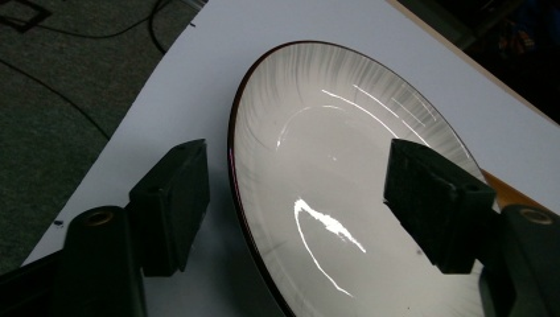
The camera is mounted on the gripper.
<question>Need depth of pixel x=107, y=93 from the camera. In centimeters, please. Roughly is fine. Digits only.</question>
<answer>80</answer>
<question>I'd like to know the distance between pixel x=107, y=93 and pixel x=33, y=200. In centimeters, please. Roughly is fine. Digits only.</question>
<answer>33</answer>
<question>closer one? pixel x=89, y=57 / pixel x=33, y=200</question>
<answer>pixel x=33, y=200</answer>
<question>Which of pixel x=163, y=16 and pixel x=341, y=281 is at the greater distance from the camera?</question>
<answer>pixel x=163, y=16</answer>
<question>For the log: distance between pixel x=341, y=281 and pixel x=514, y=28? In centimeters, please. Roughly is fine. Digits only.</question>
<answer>192</answer>
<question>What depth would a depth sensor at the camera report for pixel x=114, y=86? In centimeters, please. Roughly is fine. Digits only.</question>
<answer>82</answer>
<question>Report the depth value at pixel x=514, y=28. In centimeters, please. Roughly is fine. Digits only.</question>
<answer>146</answer>
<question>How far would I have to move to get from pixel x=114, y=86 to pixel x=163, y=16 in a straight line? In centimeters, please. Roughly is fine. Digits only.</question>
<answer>38</answer>
